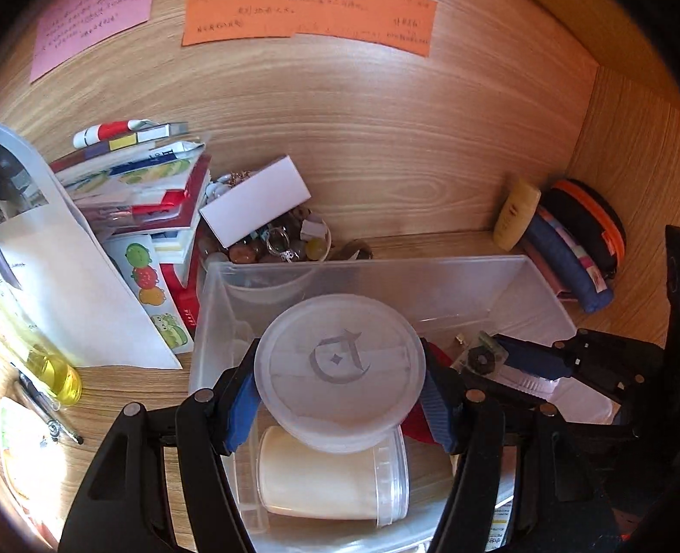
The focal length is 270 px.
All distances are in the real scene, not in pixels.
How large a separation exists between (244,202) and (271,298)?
0.068 meters

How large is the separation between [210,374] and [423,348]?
0.328 feet

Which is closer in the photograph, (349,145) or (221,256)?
(221,256)

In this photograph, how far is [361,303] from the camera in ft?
0.360

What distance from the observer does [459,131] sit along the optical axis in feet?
0.766

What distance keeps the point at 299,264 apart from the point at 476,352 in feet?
0.389

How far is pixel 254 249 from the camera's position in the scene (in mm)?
183

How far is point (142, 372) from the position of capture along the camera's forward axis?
6.40 inches

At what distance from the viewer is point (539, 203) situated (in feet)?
1.030

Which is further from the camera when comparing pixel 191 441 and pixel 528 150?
pixel 528 150

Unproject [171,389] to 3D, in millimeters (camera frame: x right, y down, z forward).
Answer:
(-129, 87, 160)

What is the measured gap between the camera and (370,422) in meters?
0.076

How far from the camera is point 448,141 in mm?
241

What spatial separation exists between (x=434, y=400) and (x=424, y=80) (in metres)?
0.254

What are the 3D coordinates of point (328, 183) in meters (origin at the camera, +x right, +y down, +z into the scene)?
(-0.011, -0.090, 0.247)

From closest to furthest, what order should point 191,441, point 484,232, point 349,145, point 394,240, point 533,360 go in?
1. point 191,441
2. point 533,360
3. point 349,145
4. point 394,240
5. point 484,232

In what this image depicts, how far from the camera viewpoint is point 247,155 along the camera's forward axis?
204mm

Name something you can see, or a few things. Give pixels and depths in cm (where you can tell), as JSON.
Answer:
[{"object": "round frosted container", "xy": [341, 368], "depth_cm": 8.9}, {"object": "clear plastic bin", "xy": [427, 272]}, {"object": "white box", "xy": [255, 206], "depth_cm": 16.6}, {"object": "cream jar", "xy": [323, 476], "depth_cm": 9.0}, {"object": "white sheet", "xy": [73, 290]}, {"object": "yellow bottle", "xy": [51, 368]}]
